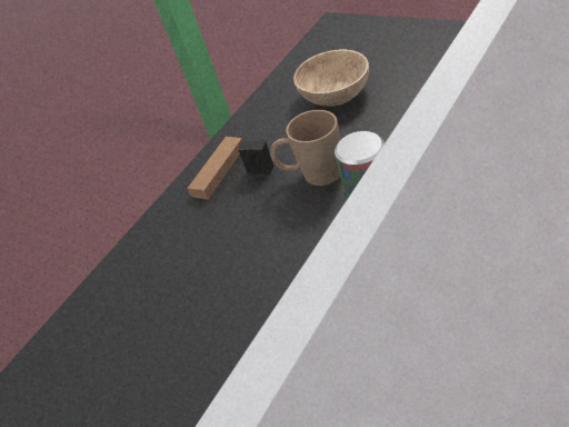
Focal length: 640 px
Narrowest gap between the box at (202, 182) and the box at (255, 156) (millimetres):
37mm
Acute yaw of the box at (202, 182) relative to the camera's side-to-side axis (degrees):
64°
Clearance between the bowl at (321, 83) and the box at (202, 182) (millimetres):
140mm
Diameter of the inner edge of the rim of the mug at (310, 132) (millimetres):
77mm
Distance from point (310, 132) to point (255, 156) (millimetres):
103mm
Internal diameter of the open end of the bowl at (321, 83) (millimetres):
135mm
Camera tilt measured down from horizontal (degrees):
43°
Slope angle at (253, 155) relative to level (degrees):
89°
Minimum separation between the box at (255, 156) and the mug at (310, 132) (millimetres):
27mm
